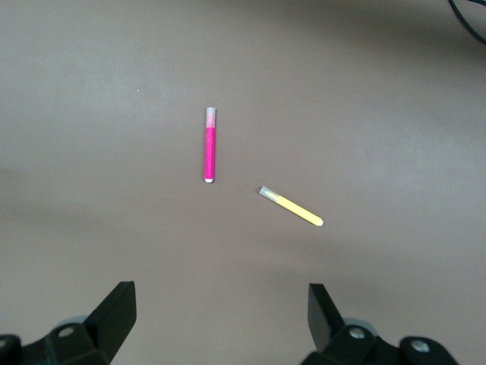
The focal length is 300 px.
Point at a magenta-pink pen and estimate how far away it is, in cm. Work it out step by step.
Position in the image: (209, 110)
Opposite edges: (209, 182), (211, 107)
Size in the image = √((211 − 209)² + (182 − 107)²) = 75 px
Actual size ≈ 13.3 cm
Depth = focal length × actual size / size in the image = 300 × 13.3 / 75 = 53.2 cm
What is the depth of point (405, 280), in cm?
57.8
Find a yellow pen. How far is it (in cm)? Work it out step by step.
Position in the image: (266, 192)
Opposite edges: (260, 189), (322, 224)
Size in the image = √((322 − 260)² + (224 − 189)²) = 71 px
Actual size ≈ 13.6 cm
Depth = focal length × actual size / size in the image = 300 × 13.6 / 71 = 57.5 cm
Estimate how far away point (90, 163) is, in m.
0.533
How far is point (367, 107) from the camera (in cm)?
54.3
